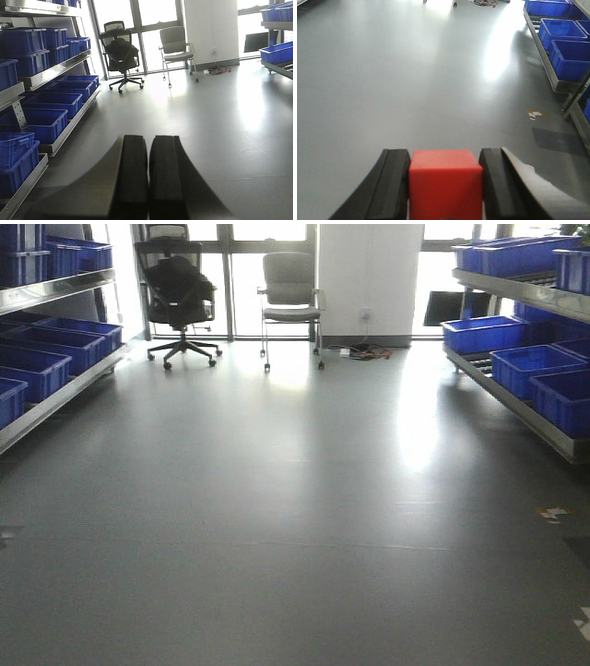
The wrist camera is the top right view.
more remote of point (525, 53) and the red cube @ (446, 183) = Point (525, 53).
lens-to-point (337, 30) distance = 2.25 metres.
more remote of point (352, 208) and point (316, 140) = Point (316, 140).
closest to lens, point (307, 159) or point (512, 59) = Point (307, 159).
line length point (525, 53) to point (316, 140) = 2.17 metres.
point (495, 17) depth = 3.23 metres.
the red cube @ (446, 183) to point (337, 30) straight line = 2.50 metres.
